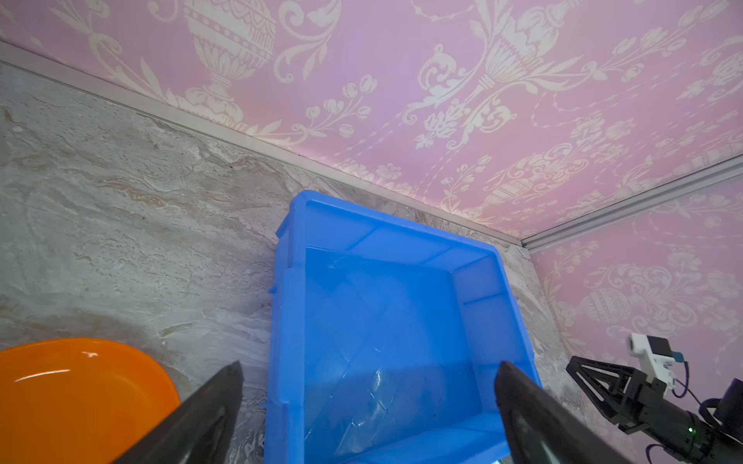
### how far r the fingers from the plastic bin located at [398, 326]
28.9 centimetres.

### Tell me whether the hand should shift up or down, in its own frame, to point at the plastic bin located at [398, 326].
Down.

